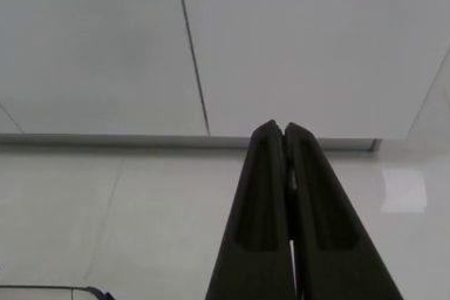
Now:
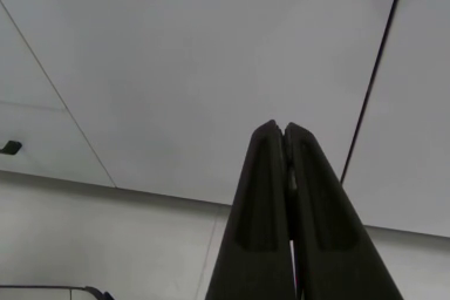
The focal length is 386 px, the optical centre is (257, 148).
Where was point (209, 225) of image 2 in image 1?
[113, 163]
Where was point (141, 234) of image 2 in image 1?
[52, 177]
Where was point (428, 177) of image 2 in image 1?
[259, 76]
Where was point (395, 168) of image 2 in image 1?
[231, 70]
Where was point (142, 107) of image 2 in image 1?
[14, 39]
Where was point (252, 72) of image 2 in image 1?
out of view
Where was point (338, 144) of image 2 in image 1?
[177, 53]
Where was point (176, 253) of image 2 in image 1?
[83, 188]
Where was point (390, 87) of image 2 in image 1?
out of view
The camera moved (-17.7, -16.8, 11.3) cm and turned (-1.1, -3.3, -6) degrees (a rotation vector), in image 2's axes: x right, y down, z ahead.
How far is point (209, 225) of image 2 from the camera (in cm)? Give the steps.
In image 1: (113, 163)
Lens distortion: small
Corrected for the turn = (113, 163) rotated by (1.1, 3.3, 6) degrees = (137, 142)
Shift in y = 142 − 225 = -83 px
Pixels from centre = 142 − 148 = -6 px
Depth = (focal length × move down − pixels from centre × move ahead) ÷ shift = (386 × (-16.8) − (-6) × 11.3) ÷ (-83) = (-6484.8 − (-67.8)) ÷ (-83) = -6417 ÷ (-83) = 77.3 cm
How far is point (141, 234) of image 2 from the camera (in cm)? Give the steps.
In image 1: (52, 177)
Lens distortion: small
Corrected for the turn = (52, 177) rotated by (1.1, 3.3, 6) degrees = (78, 149)
Shift in y = 149 − 234 = -85 px
Pixels from centre = 149 − 148 = 1 px
Depth = (focal length × move down − pixels from centre × move ahead) ÷ shift = (386 × (-16.8) − 1 × 11.3) ÷ (-85) = (-6484.8 − 11.3) ÷ (-85) = -6496.1 ÷ (-85) = 76.4 cm
